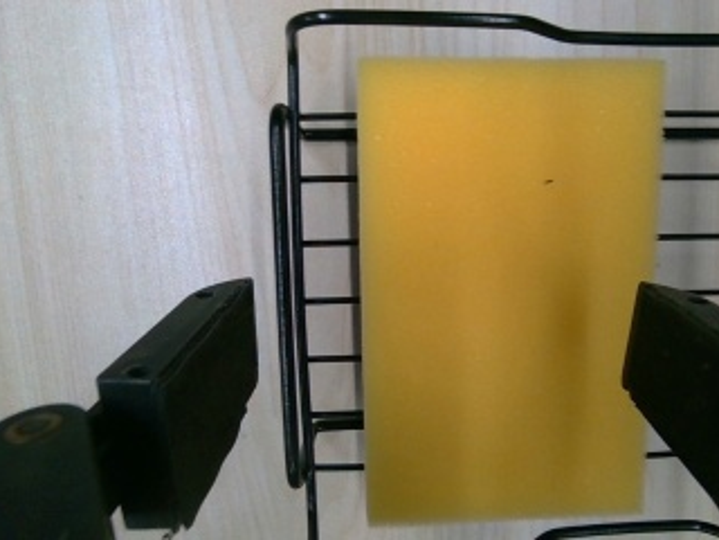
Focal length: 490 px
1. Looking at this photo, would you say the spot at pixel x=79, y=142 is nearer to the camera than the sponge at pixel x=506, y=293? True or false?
False.
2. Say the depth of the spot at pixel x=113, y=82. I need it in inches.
6.7
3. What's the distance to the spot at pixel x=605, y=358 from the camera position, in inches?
4.4
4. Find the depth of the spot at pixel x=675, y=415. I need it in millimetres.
76
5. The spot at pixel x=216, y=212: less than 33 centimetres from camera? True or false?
True.
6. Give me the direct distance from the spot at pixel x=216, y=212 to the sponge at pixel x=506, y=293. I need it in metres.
0.110
